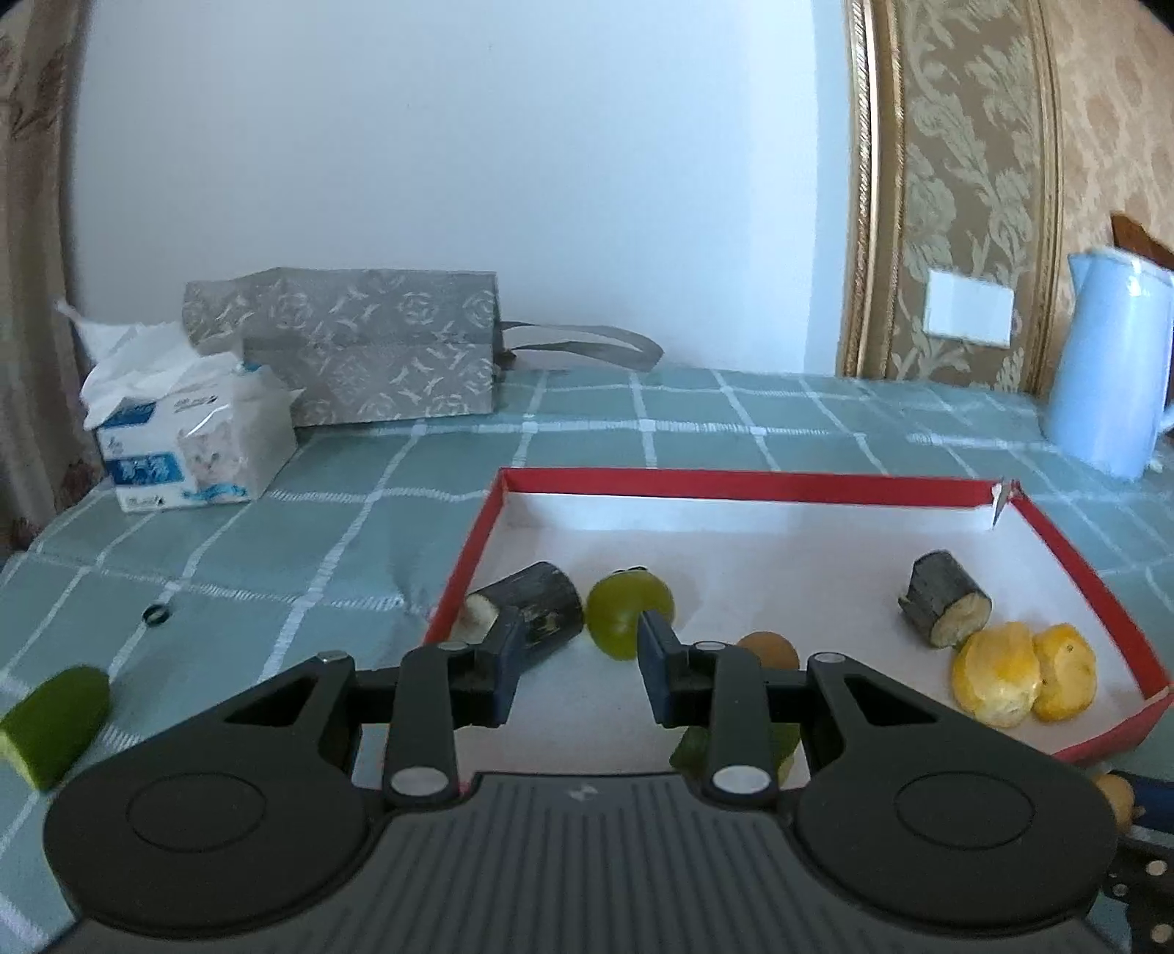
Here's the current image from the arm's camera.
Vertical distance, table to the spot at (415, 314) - 8.9 centimeters
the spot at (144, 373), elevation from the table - 9.7 centimeters
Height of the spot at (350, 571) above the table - 0.0 centimeters
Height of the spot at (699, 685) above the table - 8.7 centimeters
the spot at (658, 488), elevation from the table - 2.6 centimeters
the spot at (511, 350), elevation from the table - 2.4 centimeters
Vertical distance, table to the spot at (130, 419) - 7.0 centimeters
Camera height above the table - 16.6 centimeters
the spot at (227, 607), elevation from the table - 0.0 centimeters
